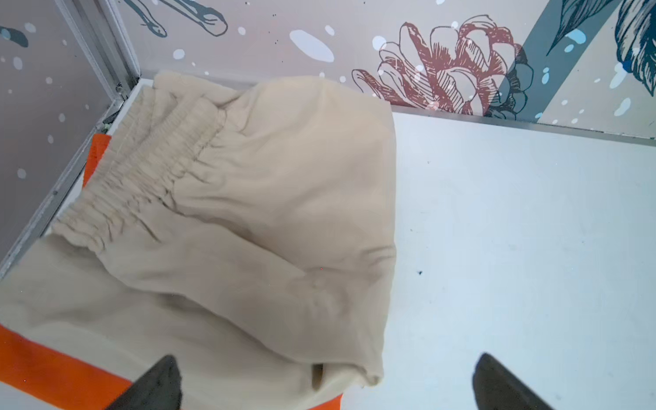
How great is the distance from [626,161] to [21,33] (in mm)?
753

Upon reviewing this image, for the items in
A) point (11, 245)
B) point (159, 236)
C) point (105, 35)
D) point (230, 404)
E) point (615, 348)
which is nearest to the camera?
point (230, 404)

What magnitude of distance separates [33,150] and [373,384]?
412 mm

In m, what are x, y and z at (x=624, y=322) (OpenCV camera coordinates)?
(0.292, 0.108, 0.296)

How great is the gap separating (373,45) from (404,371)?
0.364 metres

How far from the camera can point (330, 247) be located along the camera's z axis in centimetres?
27.6

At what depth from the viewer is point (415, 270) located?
0.299 m

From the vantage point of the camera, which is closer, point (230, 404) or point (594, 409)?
point (230, 404)

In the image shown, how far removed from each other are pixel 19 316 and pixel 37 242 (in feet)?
0.154

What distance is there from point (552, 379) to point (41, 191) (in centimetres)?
55.3

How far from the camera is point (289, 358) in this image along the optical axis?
0.636 ft

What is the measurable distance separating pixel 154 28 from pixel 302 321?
0.406m

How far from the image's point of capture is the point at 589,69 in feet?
1.353

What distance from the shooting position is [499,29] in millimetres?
377

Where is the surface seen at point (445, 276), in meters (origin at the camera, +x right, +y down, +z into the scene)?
(0.118, 0.067, 0.299)

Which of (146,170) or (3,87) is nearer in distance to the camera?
(146,170)

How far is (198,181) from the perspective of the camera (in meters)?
0.259

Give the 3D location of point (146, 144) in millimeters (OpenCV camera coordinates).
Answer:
(-151, -47, 242)

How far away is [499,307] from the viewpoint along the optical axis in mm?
289

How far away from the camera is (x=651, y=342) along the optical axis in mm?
288

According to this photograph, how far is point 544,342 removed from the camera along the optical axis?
27.6cm

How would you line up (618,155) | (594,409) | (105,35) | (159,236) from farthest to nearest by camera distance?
(618,155)
(105,35)
(594,409)
(159,236)

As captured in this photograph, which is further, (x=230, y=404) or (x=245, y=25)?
(x=245, y=25)
